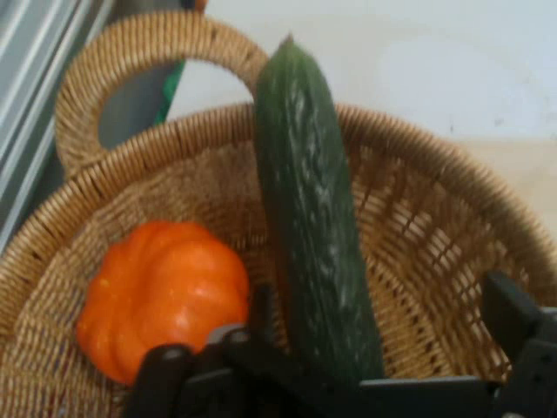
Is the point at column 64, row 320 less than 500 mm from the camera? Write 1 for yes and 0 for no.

1

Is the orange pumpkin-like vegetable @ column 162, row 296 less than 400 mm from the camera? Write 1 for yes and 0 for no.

1

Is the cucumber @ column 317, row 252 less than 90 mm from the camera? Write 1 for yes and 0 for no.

0

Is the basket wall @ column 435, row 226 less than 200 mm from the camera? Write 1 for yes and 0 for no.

0

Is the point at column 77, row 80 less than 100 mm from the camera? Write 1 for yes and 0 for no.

0

